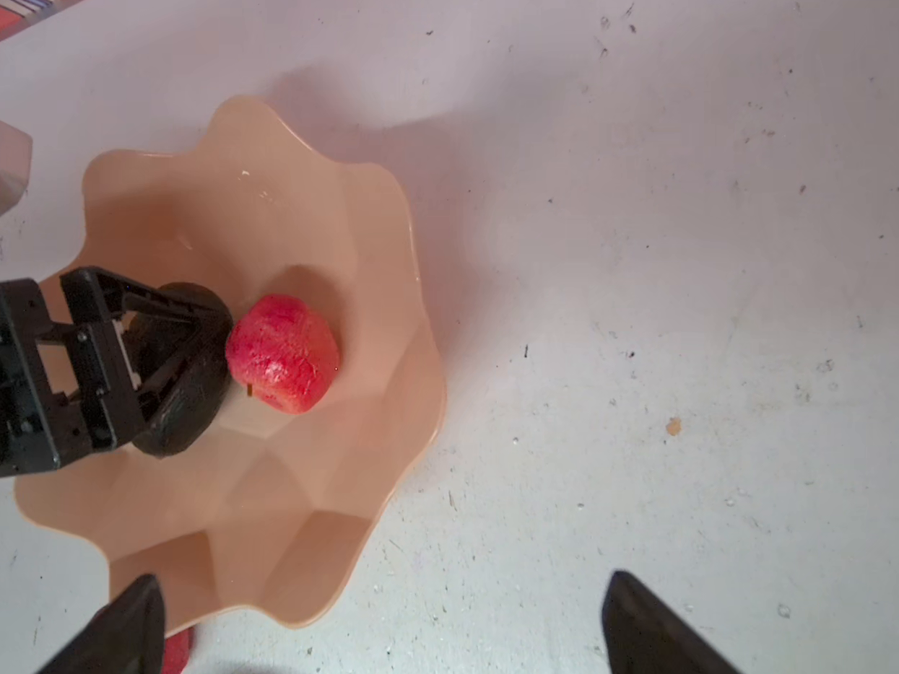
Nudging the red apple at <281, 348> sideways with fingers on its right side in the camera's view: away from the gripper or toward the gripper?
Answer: away from the gripper
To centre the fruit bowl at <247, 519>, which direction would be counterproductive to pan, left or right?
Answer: right
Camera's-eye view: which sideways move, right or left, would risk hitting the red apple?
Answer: left
